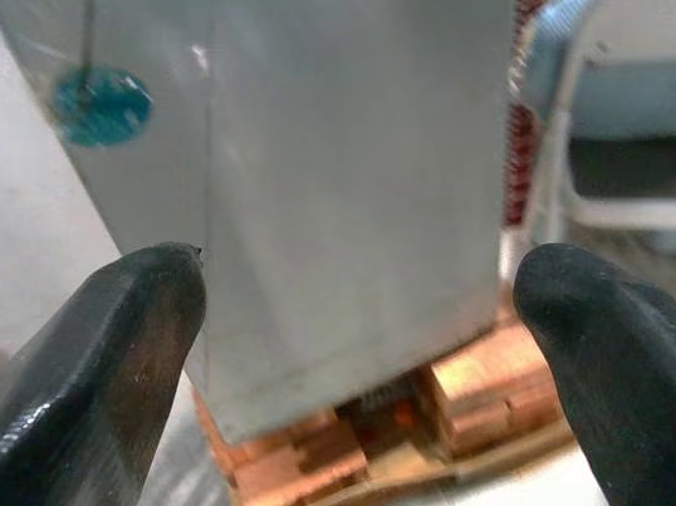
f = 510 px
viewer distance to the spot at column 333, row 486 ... 32.2 inches
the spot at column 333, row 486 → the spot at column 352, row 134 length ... 22.6 inches
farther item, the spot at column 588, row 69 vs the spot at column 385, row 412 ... the spot at column 385, row 412
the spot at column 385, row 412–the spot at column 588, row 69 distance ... 24.8 inches
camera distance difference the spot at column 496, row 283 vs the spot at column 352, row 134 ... 9.9 inches
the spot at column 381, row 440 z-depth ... 34.7 inches
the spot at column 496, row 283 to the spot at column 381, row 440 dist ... 13.3 inches
